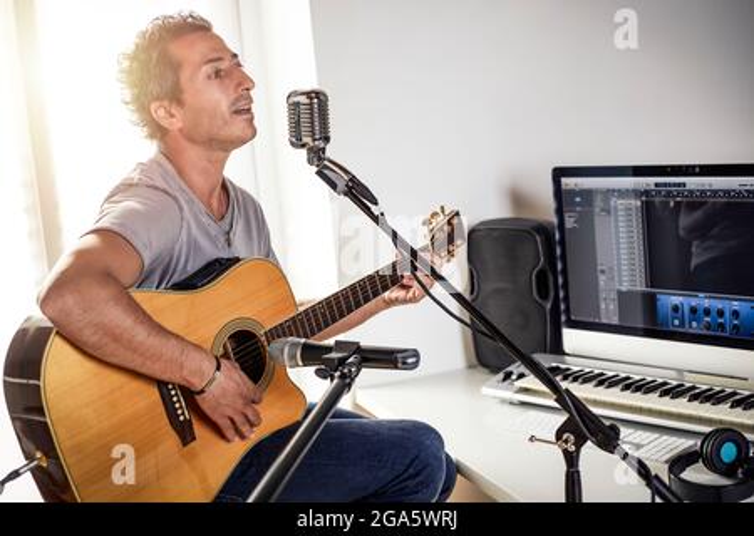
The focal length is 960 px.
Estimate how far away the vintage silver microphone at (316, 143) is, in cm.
123.6
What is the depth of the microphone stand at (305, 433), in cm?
104.7
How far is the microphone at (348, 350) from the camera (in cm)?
113.1
